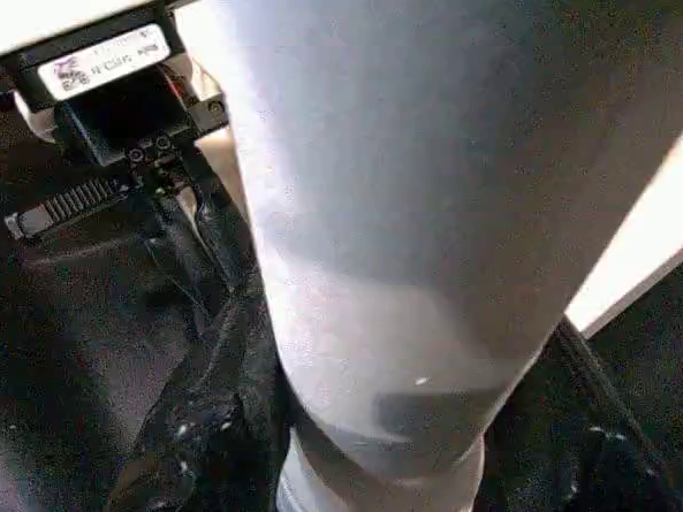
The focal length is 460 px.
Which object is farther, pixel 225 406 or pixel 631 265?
pixel 631 265

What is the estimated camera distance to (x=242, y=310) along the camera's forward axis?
8.2 centimetres

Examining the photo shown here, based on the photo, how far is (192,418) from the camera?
0.204 ft

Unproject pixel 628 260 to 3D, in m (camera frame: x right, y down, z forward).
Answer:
(0.143, 0.002, 0.223)

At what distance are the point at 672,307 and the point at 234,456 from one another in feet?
0.716

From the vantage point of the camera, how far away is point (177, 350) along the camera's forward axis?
0.663ft

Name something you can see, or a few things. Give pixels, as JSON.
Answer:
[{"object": "leg", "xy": [384, 261]}]

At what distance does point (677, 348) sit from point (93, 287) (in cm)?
27.0

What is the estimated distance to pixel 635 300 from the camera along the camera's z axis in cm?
20.9

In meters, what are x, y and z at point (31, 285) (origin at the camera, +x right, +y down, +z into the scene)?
(-0.153, 0.015, 0.226)

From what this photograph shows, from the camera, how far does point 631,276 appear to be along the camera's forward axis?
218 mm

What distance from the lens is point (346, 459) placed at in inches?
3.26

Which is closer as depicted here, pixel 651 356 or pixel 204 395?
pixel 204 395

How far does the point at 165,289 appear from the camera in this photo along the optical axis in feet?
0.726

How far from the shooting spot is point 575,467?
6.8cm

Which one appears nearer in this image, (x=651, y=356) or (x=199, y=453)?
(x=199, y=453)

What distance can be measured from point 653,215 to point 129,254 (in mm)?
274
